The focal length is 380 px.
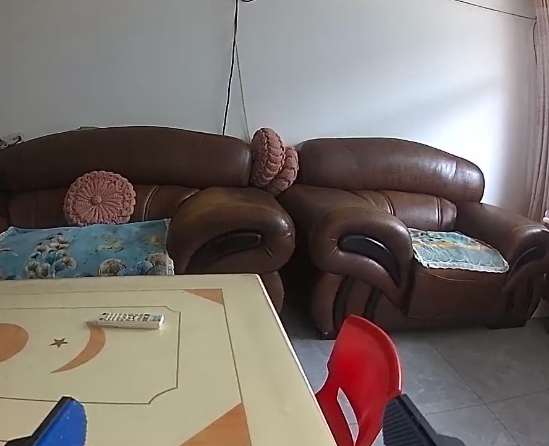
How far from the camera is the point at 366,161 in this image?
2172 mm

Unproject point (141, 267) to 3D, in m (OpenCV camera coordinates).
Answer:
(-0.500, 0.160, 1.363)

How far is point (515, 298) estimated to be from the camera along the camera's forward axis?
178.8 cm

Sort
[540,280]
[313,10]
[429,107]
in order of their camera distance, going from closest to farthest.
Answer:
[540,280] → [313,10] → [429,107]

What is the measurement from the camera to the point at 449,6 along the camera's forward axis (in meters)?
2.333

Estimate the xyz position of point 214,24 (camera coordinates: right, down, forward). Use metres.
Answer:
(-0.330, -1.248, 2.109)

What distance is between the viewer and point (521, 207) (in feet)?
8.890

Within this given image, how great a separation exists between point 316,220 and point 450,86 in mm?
1716

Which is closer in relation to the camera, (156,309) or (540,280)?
(156,309)

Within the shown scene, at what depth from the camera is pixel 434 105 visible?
2.440 metres

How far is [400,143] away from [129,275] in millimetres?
1794

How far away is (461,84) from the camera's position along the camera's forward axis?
2445 millimetres

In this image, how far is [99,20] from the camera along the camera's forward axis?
1959 millimetres

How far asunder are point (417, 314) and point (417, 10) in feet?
6.927

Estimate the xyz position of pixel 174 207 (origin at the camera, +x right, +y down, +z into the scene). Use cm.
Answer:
(-49.9, -8.4, 187.5)

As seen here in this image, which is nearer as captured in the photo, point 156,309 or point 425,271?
point 156,309

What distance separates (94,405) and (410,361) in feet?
4.528

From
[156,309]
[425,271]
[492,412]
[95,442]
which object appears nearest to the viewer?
[95,442]

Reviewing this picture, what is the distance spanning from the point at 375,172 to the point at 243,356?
1734 mm

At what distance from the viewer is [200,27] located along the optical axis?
2.097 meters

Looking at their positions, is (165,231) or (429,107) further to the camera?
(429,107)

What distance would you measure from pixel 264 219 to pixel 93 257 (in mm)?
687

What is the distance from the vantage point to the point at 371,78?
7.662 feet
